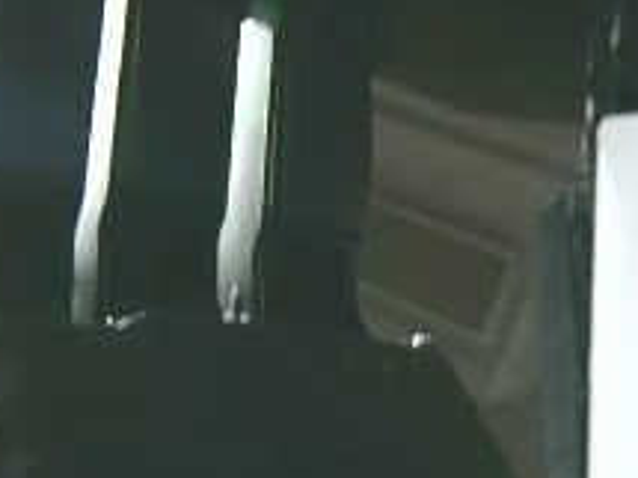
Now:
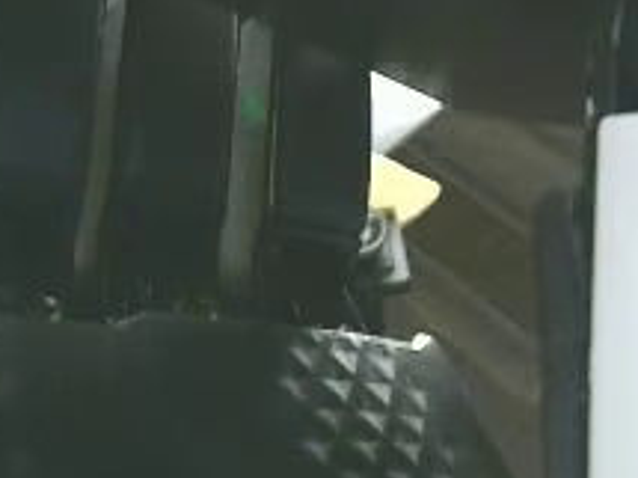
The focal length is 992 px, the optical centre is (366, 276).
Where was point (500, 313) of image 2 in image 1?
[435, 315]
